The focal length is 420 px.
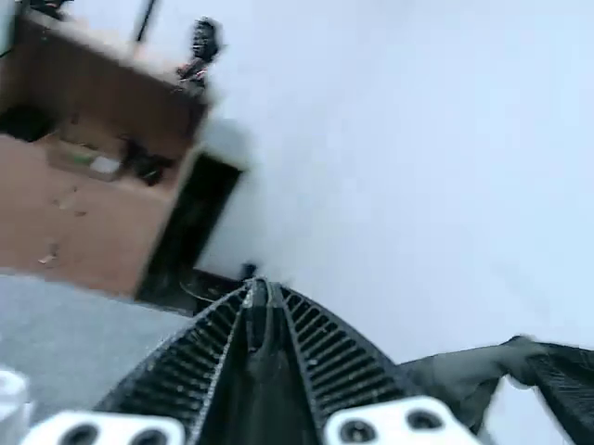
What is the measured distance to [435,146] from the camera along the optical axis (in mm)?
1055

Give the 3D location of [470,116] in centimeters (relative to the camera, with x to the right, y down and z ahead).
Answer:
(42.3, -23.3, 97.5)

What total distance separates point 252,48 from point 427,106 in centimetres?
65.7

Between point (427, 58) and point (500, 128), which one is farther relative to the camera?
point (427, 58)

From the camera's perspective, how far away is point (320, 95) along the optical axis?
155.1 centimetres

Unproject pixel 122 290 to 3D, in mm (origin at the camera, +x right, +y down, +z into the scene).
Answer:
(-506, 225, 1308)

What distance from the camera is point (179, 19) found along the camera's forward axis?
136.8cm

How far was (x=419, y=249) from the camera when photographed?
40.58 inches

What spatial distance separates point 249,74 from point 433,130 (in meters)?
0.716

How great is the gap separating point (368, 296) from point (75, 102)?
1.030 metres

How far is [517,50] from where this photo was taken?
2.973 ft

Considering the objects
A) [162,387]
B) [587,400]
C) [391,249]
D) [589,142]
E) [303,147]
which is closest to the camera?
[162,387]

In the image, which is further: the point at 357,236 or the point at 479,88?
the point at 357,236

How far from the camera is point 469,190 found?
3.058 ft

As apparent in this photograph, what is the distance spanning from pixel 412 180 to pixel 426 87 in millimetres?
258

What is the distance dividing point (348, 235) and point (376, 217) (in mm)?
135

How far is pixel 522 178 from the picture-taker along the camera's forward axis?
816 millimetres

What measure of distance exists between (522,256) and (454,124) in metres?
0.372

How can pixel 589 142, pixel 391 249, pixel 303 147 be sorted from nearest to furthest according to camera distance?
pixel 589 142
pixel 391 249
pixel 303 147

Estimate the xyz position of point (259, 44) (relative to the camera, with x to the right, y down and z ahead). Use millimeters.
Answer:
(-91, -592, 1451)

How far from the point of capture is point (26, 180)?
3.689 ft

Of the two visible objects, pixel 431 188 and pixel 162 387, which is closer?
pixel 162 387

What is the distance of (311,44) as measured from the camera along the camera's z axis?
1.476 m
